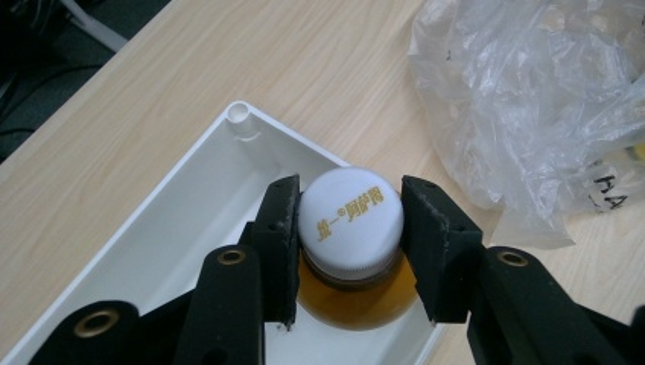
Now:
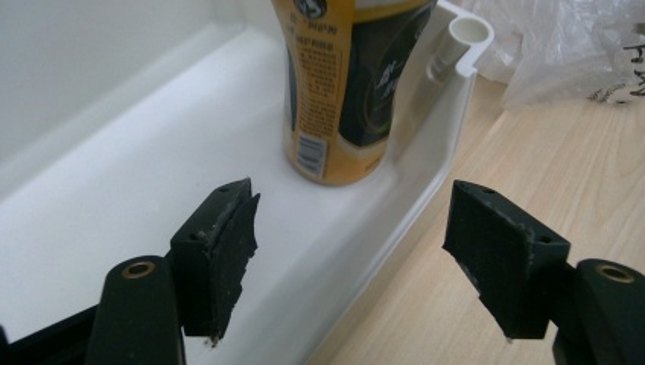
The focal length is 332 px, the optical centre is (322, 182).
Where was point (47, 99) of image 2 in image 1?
[154, 272]
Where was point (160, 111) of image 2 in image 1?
hidden
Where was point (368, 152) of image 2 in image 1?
hidden
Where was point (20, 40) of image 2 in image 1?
[138, 251]
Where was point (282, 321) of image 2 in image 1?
out of view
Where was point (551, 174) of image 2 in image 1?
hidden
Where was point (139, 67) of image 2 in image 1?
[207, 224]
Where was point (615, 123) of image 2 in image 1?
[596, 230]
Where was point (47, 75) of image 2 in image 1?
[154, 259]
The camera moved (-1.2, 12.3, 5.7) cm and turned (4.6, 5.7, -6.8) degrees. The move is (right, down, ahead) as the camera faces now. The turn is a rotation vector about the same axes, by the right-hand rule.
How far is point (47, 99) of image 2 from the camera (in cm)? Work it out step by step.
In image 1: (154, 272)
Lens distortion: small
With the camera's turn undone = (154, 272) rotated by (-4.6, -5.7, 6.8) degrees = (93, 283)
Shift in y = 283 − 99 = 184 px
Pixels from centre = 283 − 182 = 101 px
Depth = (focal length × move down − pixels from centre × move ahead) / shift = (332 × 12.3 − 101 × 5.7) / 184 = (4083.6 − 575.7) / 184 = 3507.9 / 184 = 19.1 cm
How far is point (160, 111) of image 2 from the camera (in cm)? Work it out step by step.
In image 1: hidden, so can't triangulate
Estimated depth ≈ 21.3 cm
